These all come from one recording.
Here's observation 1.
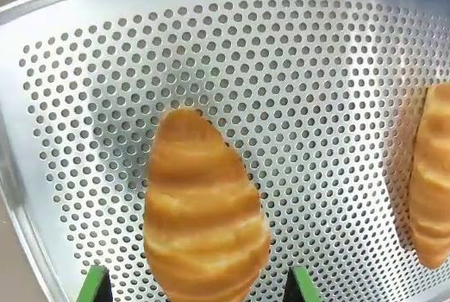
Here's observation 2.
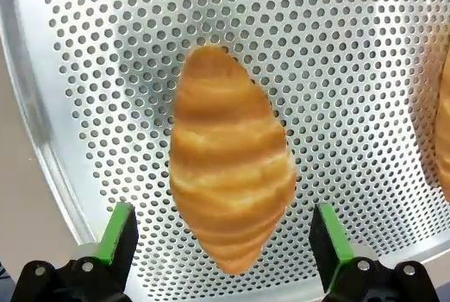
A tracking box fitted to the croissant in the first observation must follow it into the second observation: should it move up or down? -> up
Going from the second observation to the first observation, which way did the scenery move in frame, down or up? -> down
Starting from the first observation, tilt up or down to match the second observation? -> down
